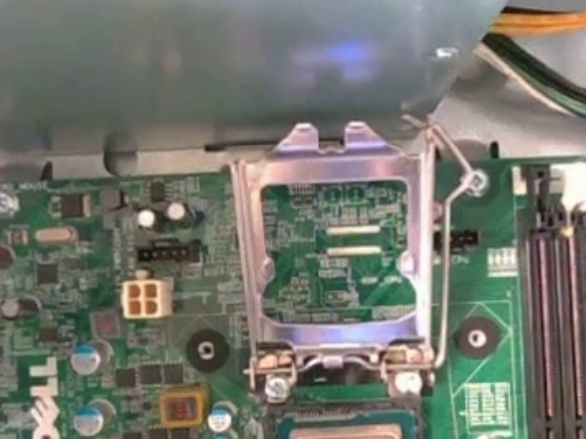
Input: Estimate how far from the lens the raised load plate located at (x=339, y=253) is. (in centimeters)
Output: 18.2 centimeters.
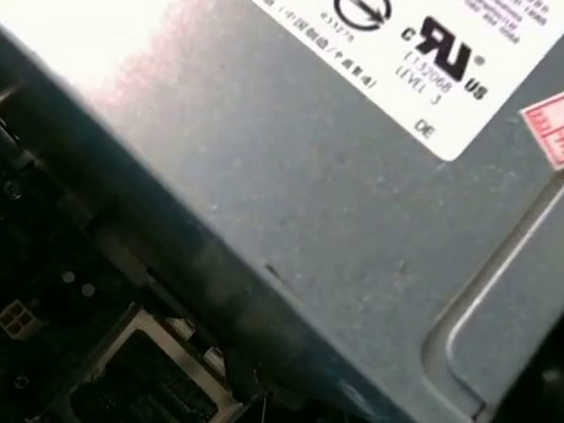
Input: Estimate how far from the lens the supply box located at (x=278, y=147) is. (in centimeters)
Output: 4.4 centimeters.
